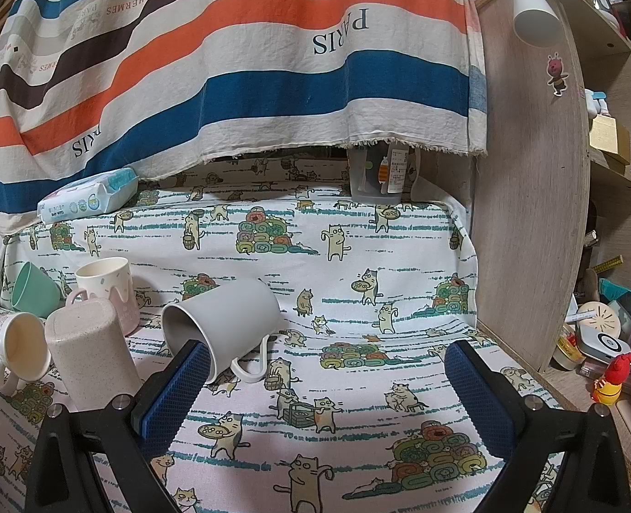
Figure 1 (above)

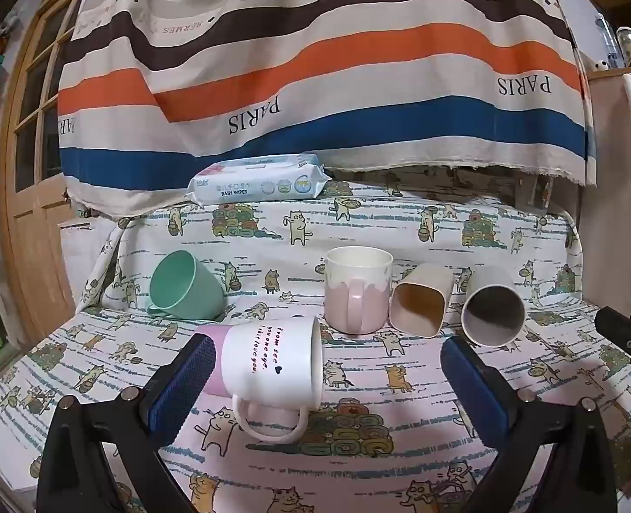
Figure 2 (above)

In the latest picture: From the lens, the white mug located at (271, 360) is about 0.18 m away.
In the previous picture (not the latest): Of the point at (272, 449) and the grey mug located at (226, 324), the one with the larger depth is the grey mug located at (226, 324).
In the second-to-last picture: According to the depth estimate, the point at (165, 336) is 0.26 m from the camera.
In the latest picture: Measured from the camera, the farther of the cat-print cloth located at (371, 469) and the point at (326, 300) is the point at (326, 300).
